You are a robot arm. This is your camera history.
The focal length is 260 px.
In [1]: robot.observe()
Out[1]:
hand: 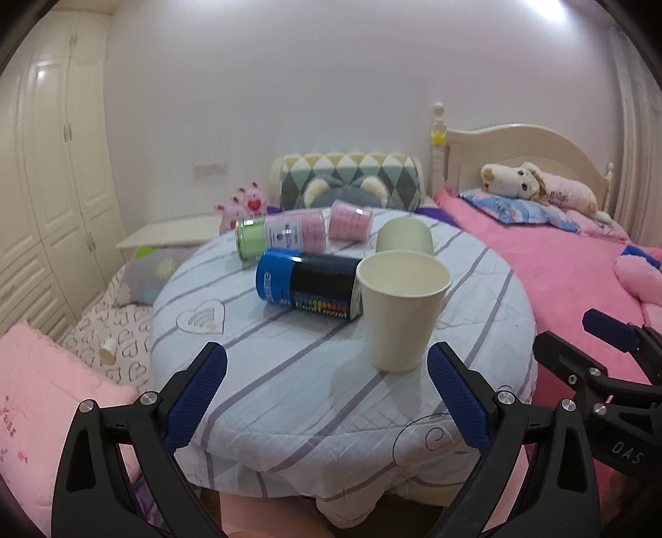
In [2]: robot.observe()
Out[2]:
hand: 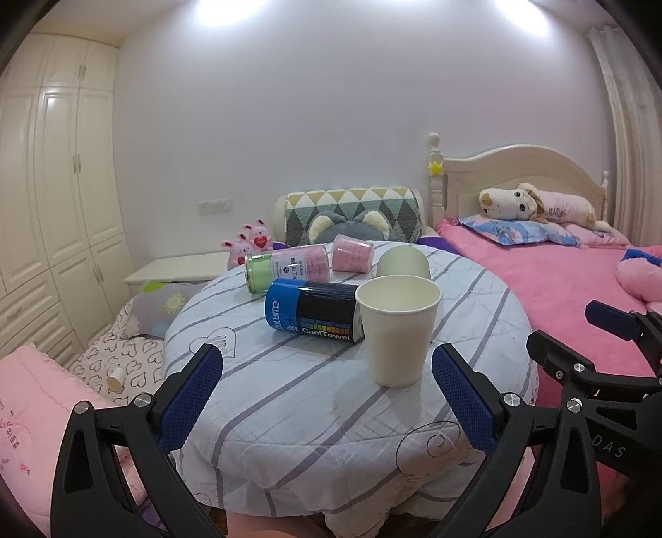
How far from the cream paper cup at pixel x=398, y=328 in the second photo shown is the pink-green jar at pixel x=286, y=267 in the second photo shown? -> about 24.5 centimeters
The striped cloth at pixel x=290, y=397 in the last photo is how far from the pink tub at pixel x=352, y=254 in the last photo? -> about 28.4 centimeters
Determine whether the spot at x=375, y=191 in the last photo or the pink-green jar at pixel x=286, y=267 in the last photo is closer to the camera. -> the pink-green jar at pixel x=286, y=267 in the last photo
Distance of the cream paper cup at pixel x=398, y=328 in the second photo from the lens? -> about 17.7 centimeters
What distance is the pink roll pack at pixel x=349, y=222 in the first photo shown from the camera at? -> about 40.9 centimeters
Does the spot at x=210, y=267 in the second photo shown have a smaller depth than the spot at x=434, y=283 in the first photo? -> no
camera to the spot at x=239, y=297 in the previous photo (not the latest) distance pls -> about 30.2 centimeters
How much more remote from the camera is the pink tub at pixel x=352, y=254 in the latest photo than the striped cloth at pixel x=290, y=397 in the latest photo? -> about 23.3 centimeters
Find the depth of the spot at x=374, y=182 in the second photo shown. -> about 129.6 centimeters
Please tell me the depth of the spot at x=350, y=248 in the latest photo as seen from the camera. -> about 44.1 centimeters
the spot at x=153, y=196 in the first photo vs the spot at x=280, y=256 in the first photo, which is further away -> the spot at x=153, y=196 in the first photo
